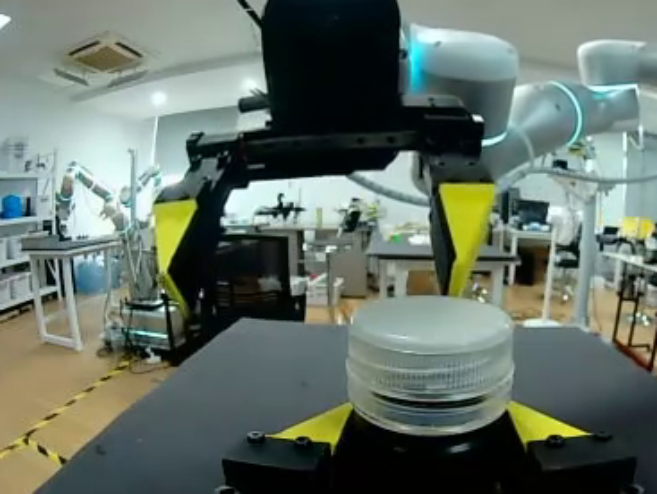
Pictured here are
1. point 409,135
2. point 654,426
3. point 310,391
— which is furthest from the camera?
point 310,391

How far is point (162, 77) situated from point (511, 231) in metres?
4.49

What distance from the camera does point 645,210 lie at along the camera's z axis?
3.76 m

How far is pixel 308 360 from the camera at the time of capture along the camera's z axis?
531 mm

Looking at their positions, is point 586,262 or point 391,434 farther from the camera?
point 586,262

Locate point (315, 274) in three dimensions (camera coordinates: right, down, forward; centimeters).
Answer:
(-12.2, 26.2, 361.4)

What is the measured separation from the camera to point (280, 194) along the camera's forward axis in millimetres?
4520

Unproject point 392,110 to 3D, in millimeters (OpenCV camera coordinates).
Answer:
(31, -71, 186)

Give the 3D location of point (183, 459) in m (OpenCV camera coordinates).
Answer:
(-0.144, 0.187, 0.292)

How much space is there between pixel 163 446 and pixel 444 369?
0.34 m

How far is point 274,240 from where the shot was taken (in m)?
1.64

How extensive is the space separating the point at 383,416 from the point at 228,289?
174.4 centimetres

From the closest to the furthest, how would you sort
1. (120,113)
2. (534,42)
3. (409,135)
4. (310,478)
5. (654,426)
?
1. (310,478)
2. (409,135)
3. (654,426)
4. (534,42)
5. (120,113)

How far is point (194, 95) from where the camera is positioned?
4.42 meters

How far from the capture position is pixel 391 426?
0.08 metres

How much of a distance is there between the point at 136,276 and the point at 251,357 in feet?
7.18

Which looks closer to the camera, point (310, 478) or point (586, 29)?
point (310, 478)

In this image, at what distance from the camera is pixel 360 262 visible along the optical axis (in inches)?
146.41

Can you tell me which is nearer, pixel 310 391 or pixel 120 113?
pixel 310 391

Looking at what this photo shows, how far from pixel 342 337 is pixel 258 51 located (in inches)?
144.61

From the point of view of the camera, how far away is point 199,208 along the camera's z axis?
146 mm

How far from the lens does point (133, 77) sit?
12.357ft

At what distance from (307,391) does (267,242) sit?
49.51 inches
